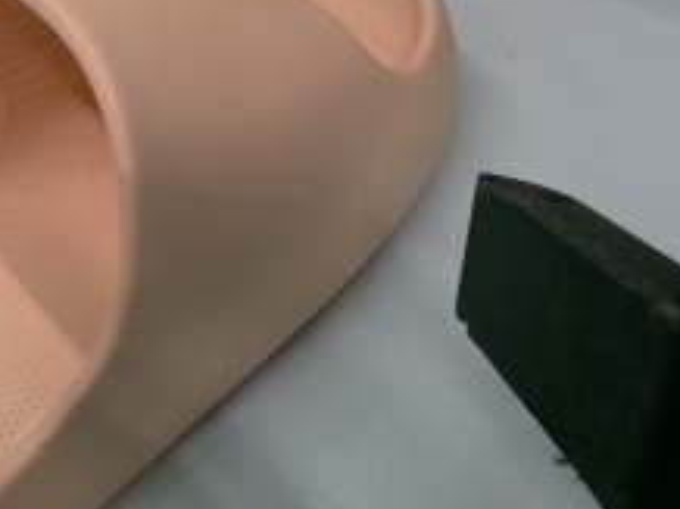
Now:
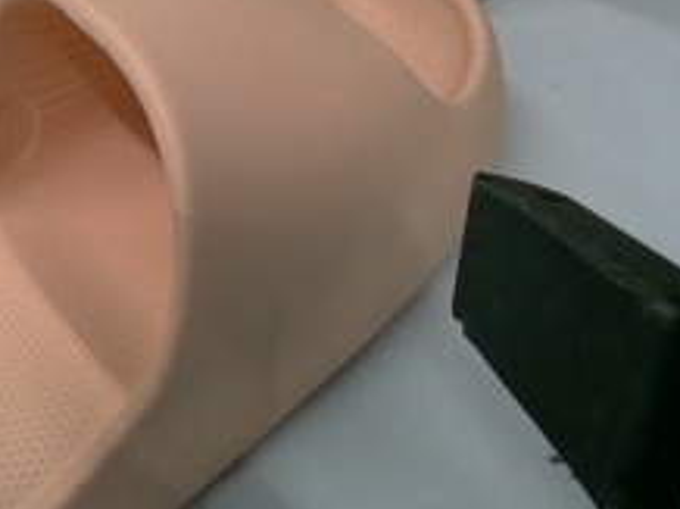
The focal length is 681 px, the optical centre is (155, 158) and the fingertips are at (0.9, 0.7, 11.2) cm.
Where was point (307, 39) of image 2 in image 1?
[254, 14]
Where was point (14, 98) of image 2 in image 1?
out of view
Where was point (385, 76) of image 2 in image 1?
[335, 49]
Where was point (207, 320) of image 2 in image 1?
[159, 283]
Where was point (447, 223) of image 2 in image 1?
[401, 189]
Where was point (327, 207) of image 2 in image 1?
[277, 175]
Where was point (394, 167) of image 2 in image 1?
[343, 134]
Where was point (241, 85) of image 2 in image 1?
[187, 61]
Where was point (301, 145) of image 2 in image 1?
[248, 116]
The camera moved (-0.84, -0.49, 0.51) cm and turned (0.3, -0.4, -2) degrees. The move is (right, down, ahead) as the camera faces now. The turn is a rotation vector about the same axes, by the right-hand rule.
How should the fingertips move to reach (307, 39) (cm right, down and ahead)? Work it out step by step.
Same point in image 1: (254, 14)
Lens distortion: small
Without the rotation = (254, 14) rotated by (-0.3, 0.4, 2) degrees = (264, 21)
Disparity in x = 264 − 307 = -43 px
Pixels from centre = 264 − 155 = 109 px
Depth = (focal length × move right − pixels from centre × move ahead) ÷ disparity = (681 × (-0.84) − 109 × 0.51) ÷ (-43) = (-572.04 − 55.59) ÷ (-43) = -627.63 ÷ (-43) = 14.6 cm
Right of the camera = (x − centre x) × depth ÷ focal length = (307 − 155) × 14.6 ÷ 681 = 3.3 cm
Down from the camera = (y − centre y) × depth ÷ focal length = (39 − 158) × 14.6 ÷ 681 = -2.6 cm
From the fingertips = (right, down, depth) − fingertips = (3.3, -2.6, 14.6) − (0.9, 0.7, 11.2) = (2.4, -3.3, 3.4) cm
Between the fingers? no
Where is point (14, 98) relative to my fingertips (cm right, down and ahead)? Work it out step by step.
Same point in image 1: out of view, so can't triangulate
Depth by eye ≈ 17.1 cm
Right of the camera = (x − centre x) × depth ÷ focal length = (14 − 155) × 17.1 ÷ 681 = -3.5 cm
Down from the camera = (y − centre y) × depth ÷ focal length = (98 − 158) × 17.1 ÷ 681 = -1.5 cm
From the fingertips = (right, down, depth) − fingertips = (-3.5, -1.5, 17.1) − (0.9, 0.7, 11.2) = (-4.4, -2.2, 5.9) cm
Between the fingers? no
